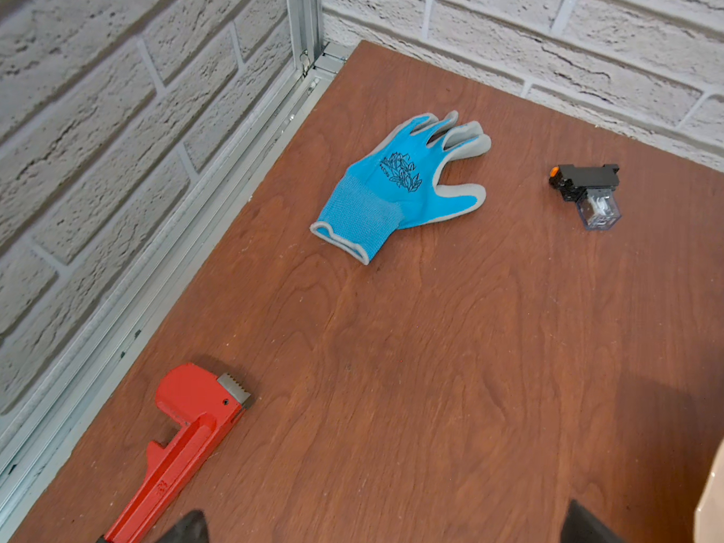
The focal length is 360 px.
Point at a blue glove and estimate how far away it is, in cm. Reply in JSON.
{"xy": [387, 195], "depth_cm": 36.1}
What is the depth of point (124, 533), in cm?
22.9
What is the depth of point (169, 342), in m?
0.29
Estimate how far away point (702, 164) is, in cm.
46.4
